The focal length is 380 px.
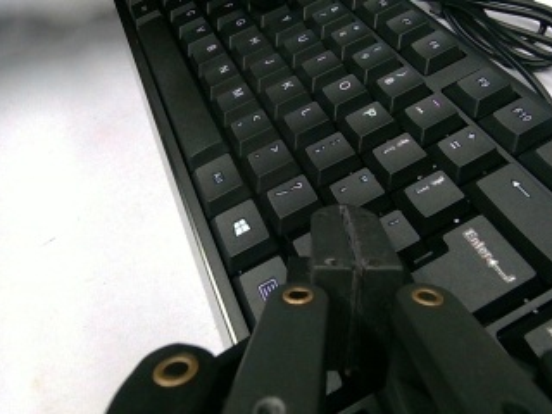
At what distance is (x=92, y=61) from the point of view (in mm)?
231

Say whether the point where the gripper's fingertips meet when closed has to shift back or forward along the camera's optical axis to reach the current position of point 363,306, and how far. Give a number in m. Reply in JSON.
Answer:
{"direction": "back", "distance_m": 0.038}

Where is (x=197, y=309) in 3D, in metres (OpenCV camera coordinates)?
(-0.027, 0.036, 0.132)

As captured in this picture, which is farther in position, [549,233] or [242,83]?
[242,83]

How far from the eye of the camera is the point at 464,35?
6.69 inches

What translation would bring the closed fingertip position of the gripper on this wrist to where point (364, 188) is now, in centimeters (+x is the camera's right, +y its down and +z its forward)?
(1.2, -1.5, 0.8)

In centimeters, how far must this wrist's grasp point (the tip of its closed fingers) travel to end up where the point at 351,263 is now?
3.9

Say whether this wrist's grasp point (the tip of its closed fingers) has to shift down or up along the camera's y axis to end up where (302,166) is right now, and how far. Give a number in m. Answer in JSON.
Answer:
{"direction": "up", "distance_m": 0.023}

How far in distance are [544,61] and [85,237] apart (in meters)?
0.205

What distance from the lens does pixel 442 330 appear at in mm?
58

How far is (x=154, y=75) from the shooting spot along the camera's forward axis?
185 mm

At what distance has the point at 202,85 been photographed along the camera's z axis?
0.571ft

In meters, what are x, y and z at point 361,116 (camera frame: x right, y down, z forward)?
(0.031, -0.033, 0.134)

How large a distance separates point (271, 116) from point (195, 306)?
7.9 centimetres

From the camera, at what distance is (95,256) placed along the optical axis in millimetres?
154

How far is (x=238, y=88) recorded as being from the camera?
0.524ft

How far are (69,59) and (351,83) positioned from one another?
0.187 meters

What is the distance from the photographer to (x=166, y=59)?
7.36 inches

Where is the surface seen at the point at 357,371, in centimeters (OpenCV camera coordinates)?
(1.8, 3.5, 7.8)

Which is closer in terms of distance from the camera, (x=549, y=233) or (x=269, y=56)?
(x=549, y=233)

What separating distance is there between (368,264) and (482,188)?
0.194ft

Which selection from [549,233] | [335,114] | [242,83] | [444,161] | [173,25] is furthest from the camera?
[173,25]

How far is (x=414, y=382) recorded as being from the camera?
0.064 m

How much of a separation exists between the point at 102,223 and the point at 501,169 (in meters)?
0.152

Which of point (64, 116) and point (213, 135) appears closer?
point (213, 135)

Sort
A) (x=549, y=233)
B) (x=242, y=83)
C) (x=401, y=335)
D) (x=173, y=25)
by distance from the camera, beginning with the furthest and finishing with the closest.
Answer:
(x=173, y=25) → (x=242, y=83) → (x=549, y=233) → (x=401, y=335)
